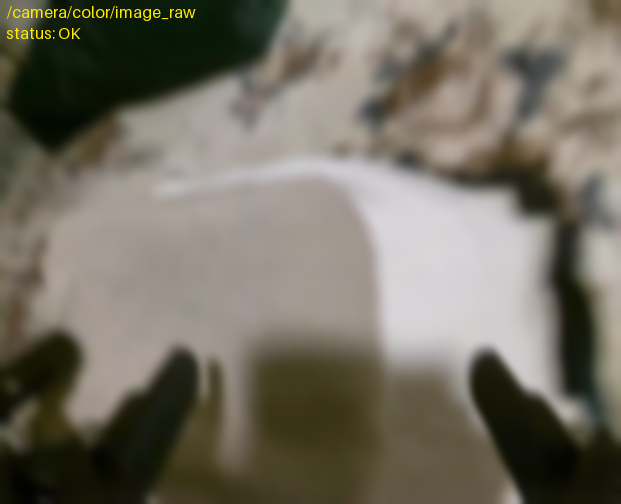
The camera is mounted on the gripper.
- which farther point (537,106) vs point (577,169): Point (537,106).
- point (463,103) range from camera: 318 millimeters.
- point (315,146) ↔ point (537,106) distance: 223 millimeters.
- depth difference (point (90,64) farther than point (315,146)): 193 millimeters.
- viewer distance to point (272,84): 463 millimeters.
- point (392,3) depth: 436 millimeters.
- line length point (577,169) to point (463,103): 125 millimeters.
